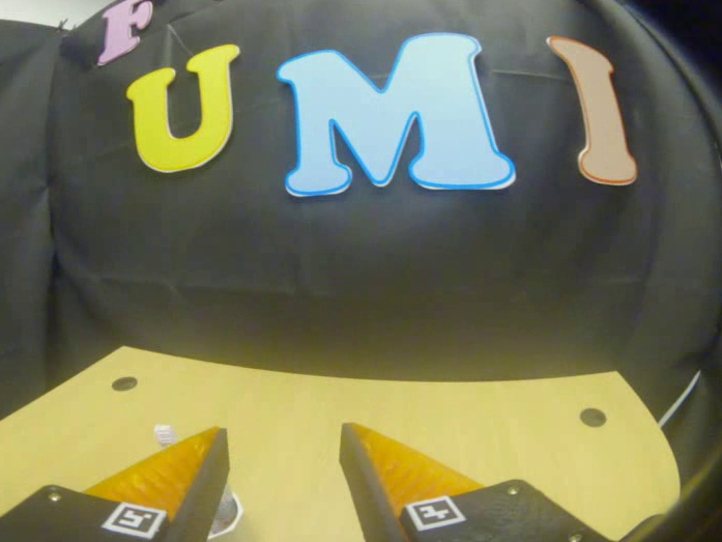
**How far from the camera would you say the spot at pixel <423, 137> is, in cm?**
I'd estimate 45.4 centimetres.

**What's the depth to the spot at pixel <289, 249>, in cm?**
The camera is 56.0 centimetres from the spot at pixel <289, 249>.

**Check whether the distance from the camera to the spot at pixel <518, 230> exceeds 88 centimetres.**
nope

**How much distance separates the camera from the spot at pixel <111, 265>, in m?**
0.620 metres from the camera.

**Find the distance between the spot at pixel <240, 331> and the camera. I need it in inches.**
Depth: 24.0 inches.

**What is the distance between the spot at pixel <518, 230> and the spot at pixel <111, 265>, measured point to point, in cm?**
Around 83.8 centimetres, point to point.

